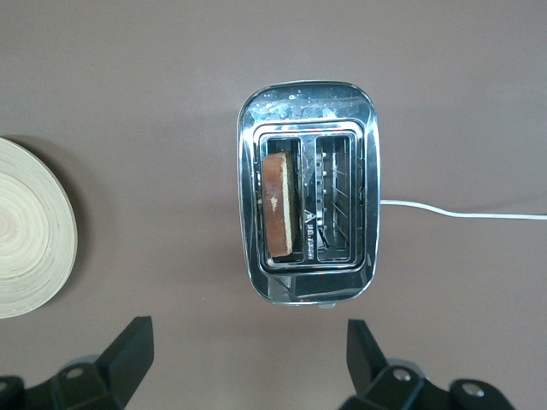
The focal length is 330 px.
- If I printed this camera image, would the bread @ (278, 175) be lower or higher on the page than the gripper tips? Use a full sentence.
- The bread @ (278, 175) is higher in the camera image.
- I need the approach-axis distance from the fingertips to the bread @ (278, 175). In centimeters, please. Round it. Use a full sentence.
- Ignoring sideways offset, the bread @ (278, 175) is ahead of the fingertips along the gripper's pointing direction by 16 cm.
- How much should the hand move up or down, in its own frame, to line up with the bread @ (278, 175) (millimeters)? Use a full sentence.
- The up/down move of the end effector in its own frame that lines it up with the bread @ (278, 175) is 71 mm up.
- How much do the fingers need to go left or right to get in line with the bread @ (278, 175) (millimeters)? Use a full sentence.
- Measured sideways from the fingers, the position of the bread @ (278, 175) is 15 mm right.
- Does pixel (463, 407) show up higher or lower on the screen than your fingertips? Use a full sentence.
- Pixel (463, 407) is lower in the image.
